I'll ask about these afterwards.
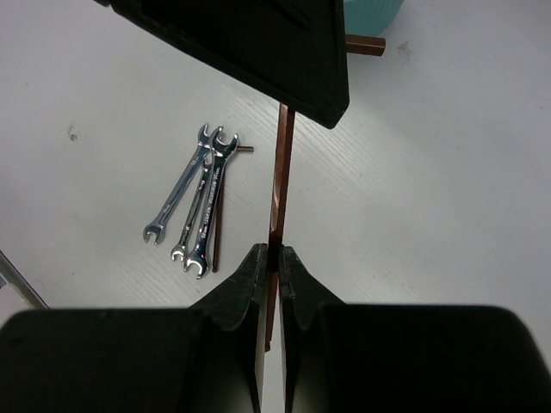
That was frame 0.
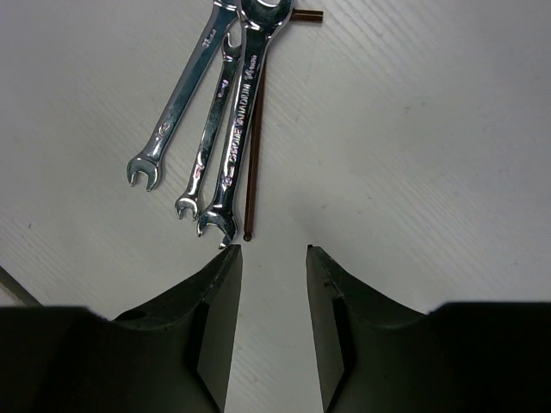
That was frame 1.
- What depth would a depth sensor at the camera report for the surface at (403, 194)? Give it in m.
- 0.186 m
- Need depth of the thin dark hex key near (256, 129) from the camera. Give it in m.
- 0.185 m
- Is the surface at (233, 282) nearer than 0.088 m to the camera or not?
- no
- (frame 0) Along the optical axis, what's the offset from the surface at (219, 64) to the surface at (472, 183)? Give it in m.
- 0.230 m
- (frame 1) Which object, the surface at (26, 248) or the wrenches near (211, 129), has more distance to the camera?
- the surface at (26, 248)
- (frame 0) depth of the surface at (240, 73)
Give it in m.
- 0.094 m
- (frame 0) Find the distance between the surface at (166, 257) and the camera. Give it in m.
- 0.335 m
